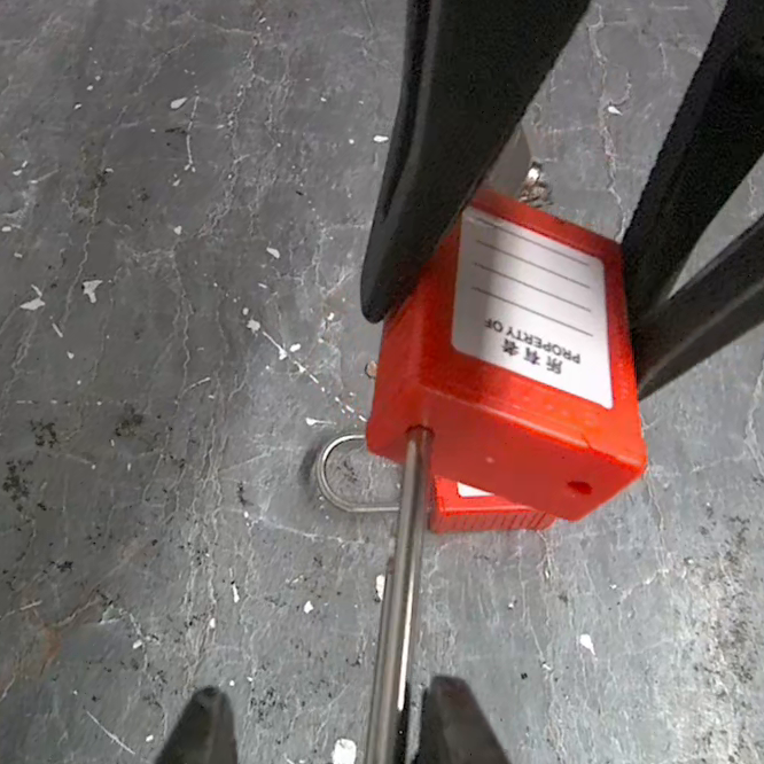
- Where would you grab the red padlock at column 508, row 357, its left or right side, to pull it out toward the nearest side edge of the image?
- Right
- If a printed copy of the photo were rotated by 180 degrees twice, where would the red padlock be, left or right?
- Right
